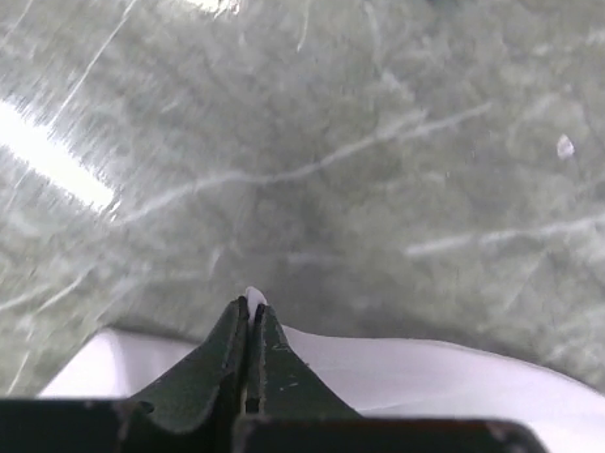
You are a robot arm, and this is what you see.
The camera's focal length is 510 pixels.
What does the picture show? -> A dark gripper is pinching a pale white fabric above a shiny grey marbled surface with light veins.
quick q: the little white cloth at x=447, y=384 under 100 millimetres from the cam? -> No
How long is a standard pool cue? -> A standard pool cue is about 1.47 metres long.
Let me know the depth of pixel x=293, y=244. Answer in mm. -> 182 millimetres
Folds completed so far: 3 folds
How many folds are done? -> 3 folds
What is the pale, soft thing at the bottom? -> A piece of cloth
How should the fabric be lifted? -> Pinch it firmly and lift slowly
